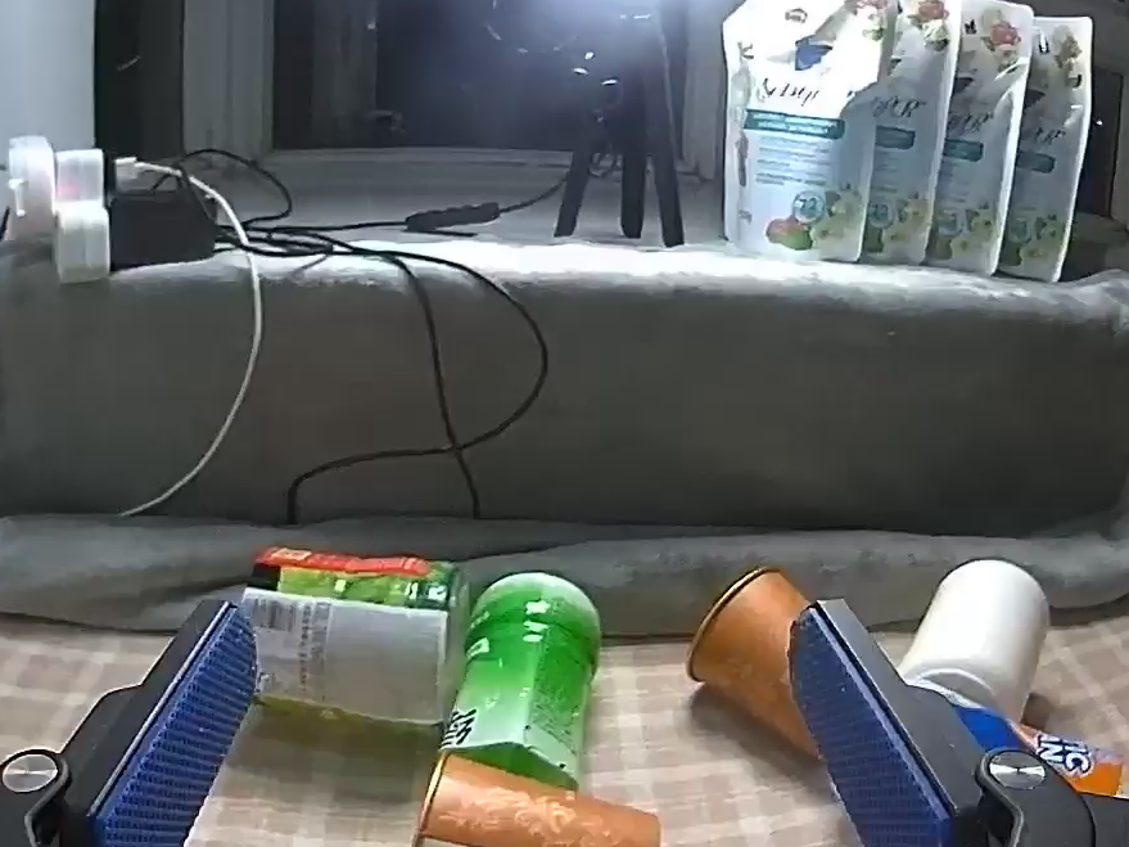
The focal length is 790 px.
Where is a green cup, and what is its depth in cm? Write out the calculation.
Pixel: (534, 629)
Edges: (464, 661), (590, 689)
Span in the image = √((590 - 464)² + (689 - 661)²) = 129 px
Real span ≈ 5.6 cm
Depth = focal length · real span / span in the image = 790 · 5.6 / 129 = 34.3 cm
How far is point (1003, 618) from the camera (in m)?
0.324
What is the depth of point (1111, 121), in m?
1.122
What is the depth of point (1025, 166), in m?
0.511
